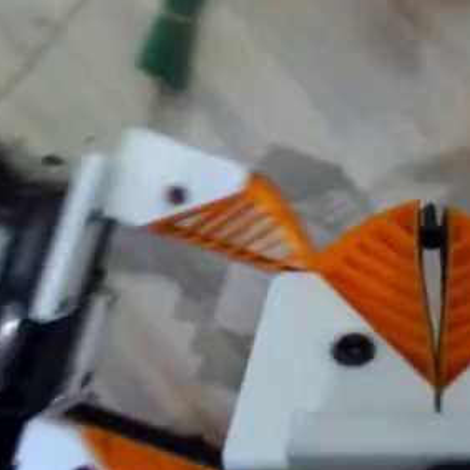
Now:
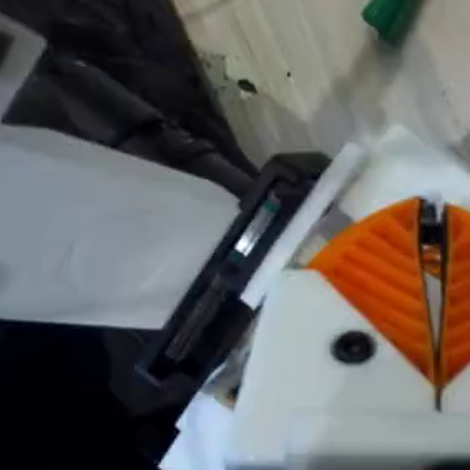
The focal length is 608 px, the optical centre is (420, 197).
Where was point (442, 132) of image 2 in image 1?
[247, 150]
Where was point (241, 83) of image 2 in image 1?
[47, 160]
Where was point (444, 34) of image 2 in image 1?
[219, 65]
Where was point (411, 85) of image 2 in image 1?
[205, 118]
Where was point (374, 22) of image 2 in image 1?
[148, 70]
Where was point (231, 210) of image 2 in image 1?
out of view
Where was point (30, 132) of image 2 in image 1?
out of view
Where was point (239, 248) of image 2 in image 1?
[11, 277]
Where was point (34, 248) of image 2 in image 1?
out of view
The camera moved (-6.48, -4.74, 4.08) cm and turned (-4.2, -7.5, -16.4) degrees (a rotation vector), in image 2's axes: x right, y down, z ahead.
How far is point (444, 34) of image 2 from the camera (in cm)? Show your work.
Match in image 1: (219, 65)
Lens distortion: small
Corrected for the turn = (219, 65) rotated by (4.2, 7.5, 16.4) degrees = (350, -18)
Shift in x = 350 - 444 = -94 px
Pixels from centre = 350 - 420 = -70 px
Depth = (focal length * move right - pixels from centre * move ahead) / shift = (608 * (-6.48) - (-70) * 4.08) / (-94) = (-3939.84 - (-285.6)) / (-94) = -3654.24 / (-94) = 38.9 cm
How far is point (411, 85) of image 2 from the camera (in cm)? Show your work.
Match in image 1: (205, 118)
Lens distortion: small
Corrected for the turn = (205, 118) rotated by (4.2, 7.5, 16.4) degrees = (324, 31)
Shift in x = 324 - 411 = -87 px
Pixels from centre = 324 - 420 = -96 px
Depth = (focal length * move right - pixels from centre * move ahead) / shift = (608 * (-6.48) - (-96) * 4.08) / (-87) = (-3939.84 - (-391.68)) / (-87) = -3548.16 / (-87) = 40.8 cm
